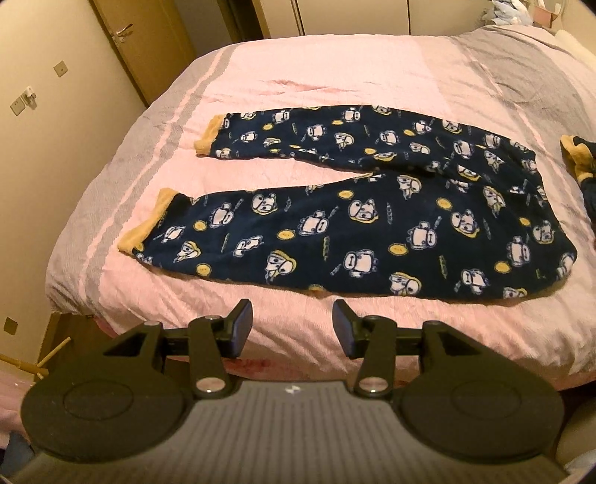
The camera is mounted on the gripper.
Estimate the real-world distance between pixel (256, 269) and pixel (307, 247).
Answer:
9.1 cm
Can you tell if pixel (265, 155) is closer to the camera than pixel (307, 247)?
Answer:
no
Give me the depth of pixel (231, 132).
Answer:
73.8 cm
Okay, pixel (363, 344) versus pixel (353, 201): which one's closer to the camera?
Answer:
pixel (363, 344)
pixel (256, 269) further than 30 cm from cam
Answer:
yes
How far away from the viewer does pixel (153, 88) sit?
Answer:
167.1 cm
